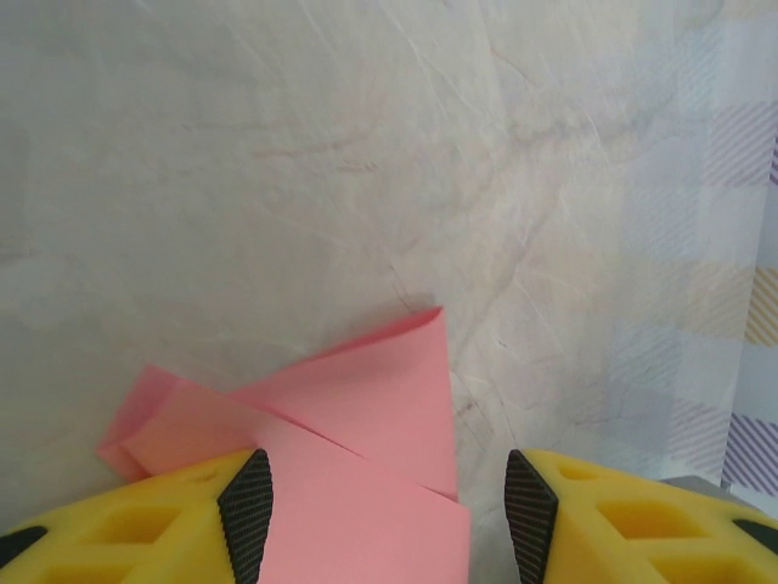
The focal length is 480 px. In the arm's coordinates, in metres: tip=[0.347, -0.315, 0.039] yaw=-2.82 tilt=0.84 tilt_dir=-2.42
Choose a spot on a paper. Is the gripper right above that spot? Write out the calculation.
Paper: at (355, 520)
Spot straight below the gripper: (321, 441)
Offset right in the picture ≈ 0.011 m
Offset up in the picture ≈ -0.025 m
Picture right, in the arm's axes = (cos(yaw), sin(yaw)) = (cos(-2.82), sin(-2.82)) = (-0.949, -0.316)
Picture up, in the arm's axes = (-sin(yaw), cos(yaw)) = (0.316, -0.949)
Move = offset right × picture right + offset up × picture up = 0.011 × (-0.949, -0.316) + (-0.025) × (0.316, -0.949) = (-0.018, 0.020) m
Target = tip + move = (0.347, -0.315) + (-0.018, 0.020) = (0.329, -0.295) m
Distance to move = √((-0.018)² + 0.020²) = 0.027 m
Lined up (within 0.02 m)? 0.027 ≥ 0.02, so no
